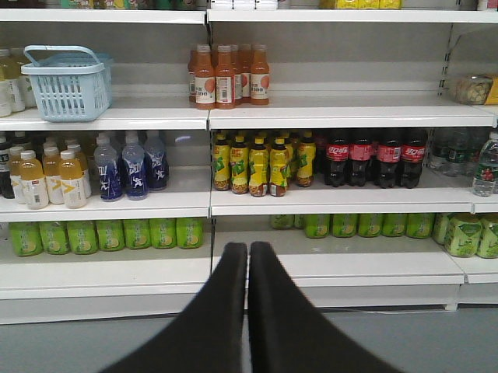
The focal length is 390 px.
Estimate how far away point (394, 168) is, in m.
1.380
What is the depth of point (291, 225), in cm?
162.2
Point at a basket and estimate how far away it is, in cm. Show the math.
Pixel: (68, 86)
Opposite edges: (30, 83), (110, 83)
Apparent span = 110 - 30 = 80 px
Real span ≈ 23.2 cm
Depth = focal length · real span / apparent span = 390 · 23.2 / 80 = 113.1 cm
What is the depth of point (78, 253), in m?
1.452
